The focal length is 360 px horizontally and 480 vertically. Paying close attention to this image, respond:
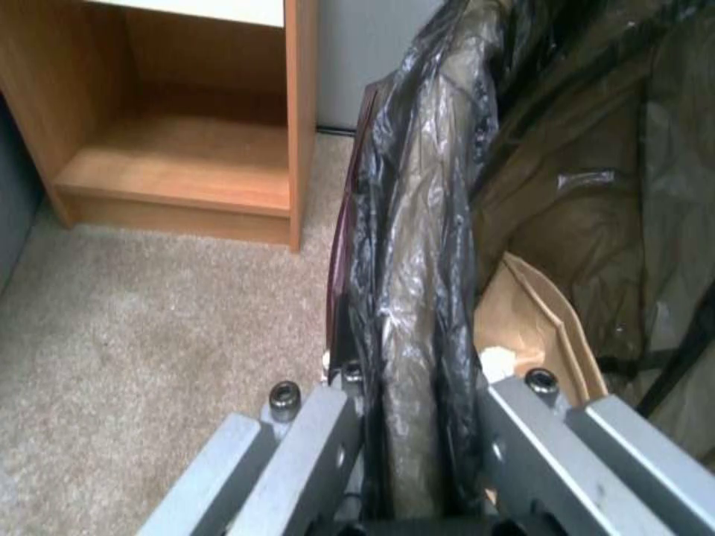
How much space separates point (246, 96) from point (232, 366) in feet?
1.547

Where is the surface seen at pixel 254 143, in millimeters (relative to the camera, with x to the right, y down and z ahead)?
(-192, -180, 682)

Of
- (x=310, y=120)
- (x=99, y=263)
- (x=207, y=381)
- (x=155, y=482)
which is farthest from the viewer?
(x=310, y=120)

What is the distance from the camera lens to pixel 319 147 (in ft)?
2.694

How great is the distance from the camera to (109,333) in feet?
1.633

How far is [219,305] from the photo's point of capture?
547 mm

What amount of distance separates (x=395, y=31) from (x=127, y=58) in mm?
538

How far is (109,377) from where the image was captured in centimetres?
46.3

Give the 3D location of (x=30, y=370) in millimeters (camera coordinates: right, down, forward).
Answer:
(-409, 92, 455)

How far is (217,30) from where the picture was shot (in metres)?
0.728

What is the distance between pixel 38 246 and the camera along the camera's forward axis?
56.2cm

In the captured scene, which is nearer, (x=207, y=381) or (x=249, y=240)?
(x=207, y=381)

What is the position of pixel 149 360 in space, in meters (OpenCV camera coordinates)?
(-0.276, 0.088, 0.484)

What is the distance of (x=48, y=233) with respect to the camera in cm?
58.1

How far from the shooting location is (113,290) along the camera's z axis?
539 mm

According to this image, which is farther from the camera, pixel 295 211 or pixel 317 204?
pixel 317 204

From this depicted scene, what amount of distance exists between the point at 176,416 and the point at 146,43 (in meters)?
0.599

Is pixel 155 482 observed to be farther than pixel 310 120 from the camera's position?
No

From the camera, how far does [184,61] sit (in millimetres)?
758

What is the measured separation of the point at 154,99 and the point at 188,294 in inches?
14.44

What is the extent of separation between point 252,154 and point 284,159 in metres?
0.057

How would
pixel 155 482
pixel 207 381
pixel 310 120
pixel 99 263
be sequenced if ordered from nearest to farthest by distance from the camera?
pixel 155 482 < pixel 207 381 < pixel 99 263 < pixel 310 120

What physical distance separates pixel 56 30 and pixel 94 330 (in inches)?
14.00
